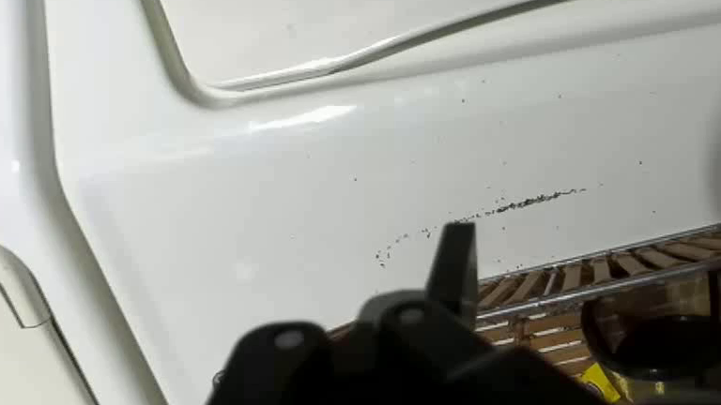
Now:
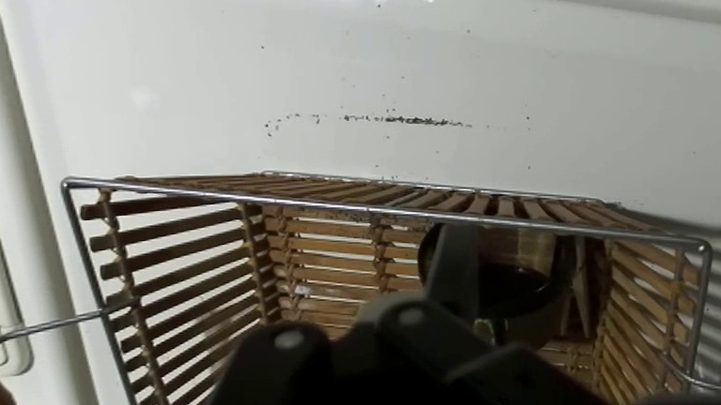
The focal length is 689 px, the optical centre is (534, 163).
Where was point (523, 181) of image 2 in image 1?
[652, 227]
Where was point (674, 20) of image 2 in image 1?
out of view
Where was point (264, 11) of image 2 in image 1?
[347, 143]
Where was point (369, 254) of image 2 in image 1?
hidden
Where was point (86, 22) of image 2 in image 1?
[171, 213]
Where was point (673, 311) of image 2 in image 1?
out of view
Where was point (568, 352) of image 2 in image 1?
out of view
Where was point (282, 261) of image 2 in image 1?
hidden
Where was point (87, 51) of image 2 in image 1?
[178, 240]
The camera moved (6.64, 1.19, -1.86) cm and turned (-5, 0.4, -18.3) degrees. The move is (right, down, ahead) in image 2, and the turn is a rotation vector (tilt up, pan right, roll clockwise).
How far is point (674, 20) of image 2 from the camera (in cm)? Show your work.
Match in image 1: out of view, so can't triangulate
Depth by eye ~ 40.1 cm
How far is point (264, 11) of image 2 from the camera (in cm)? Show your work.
Match in image 1: (347, 143)
Lens distortion: small
With the camera's turn undone = (347, 143) rotated by (5, -0.4, 18.3) degrees = (366, 24)
Shift in x = 366 - 264 = 102 px
Pixels from centre = 366 - 534 = -168 px
Depth = (focal length * move right - pixels from centre * move ahead) / shift = (689 * 6.64 - (-168) * (-1.86)) / 102 = (4574.96 - 312.48) / 102 = 4262.48 / 102 = 41.8 cm
